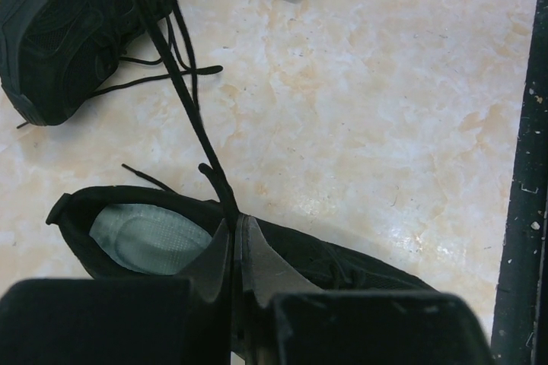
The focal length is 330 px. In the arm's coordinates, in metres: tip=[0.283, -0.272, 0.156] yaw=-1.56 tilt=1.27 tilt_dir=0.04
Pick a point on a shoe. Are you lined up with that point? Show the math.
Shoe: at (58, 39)
Where the gripper would land, going straight down: (255, 270)
Gap right in the picture ≈ -0.148 m
Gap up in the picture ≈ 0.165 m
Picture right, in the arm's axes = (cos(yaw), sin(yaw)) = (cos(-1.56), sin(-1.56)) = (0.011, -1.000)
Picture up, in the arm's axes = (-sin(yaw), cos(yaw)) = (1.000, 0.011)
Move = gap right · picture right + gap up · picture up = -0.148 · (0.011, -1.000) + 0.165 · (1.000, 0.011) = (0.163, 0.150) m
Target = tip + move = (0.283, -0.272) + (0.163, 0.150) = (0.446, -0.122) m
Distance to move = √(0.163² + 0.150²) = 0.222 m
Lined up (within 0.02 m)? 0.222 ≥ 0.02, so no
